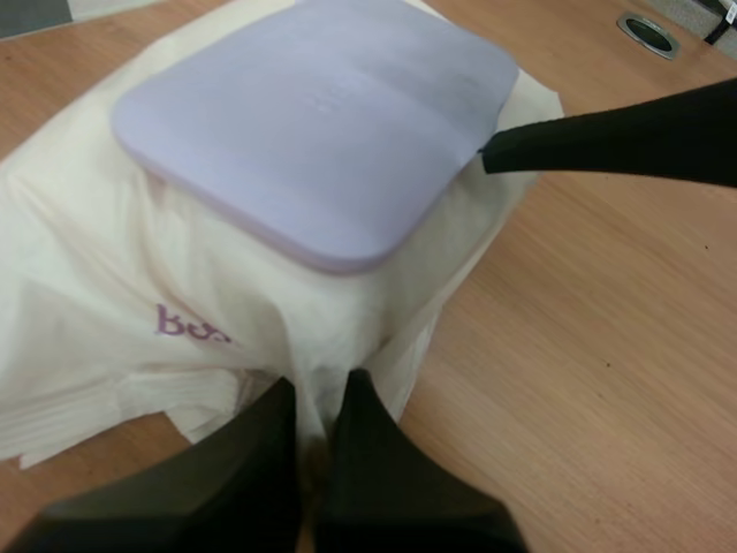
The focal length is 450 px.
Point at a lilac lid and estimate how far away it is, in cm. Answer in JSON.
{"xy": [317, 115], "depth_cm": 11.4}
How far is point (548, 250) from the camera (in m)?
0.232
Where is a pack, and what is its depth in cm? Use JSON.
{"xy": [105, 289], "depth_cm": 12.1}
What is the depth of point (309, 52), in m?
0.128
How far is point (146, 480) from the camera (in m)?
0.061
